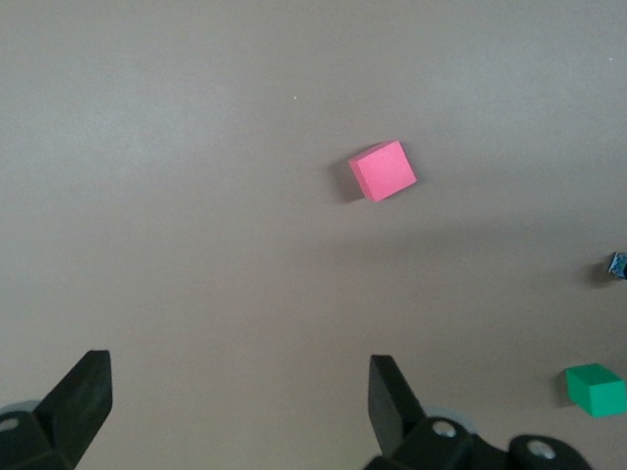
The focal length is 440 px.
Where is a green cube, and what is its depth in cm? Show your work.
Location: (595, 389)
Endpoints: (592, 363), (600, 416)
Span in the image = √((600 − 592)² + (416 − 363)²) = 54 px
True span ≈ 7.3 cm
Distance from the camera = focal length × true span ÷ span in the image = 440 × 7.3 ÷ 54 = 59.5 cm
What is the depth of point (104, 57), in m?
0.602
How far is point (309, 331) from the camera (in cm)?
65.6
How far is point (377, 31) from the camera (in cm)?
59.4
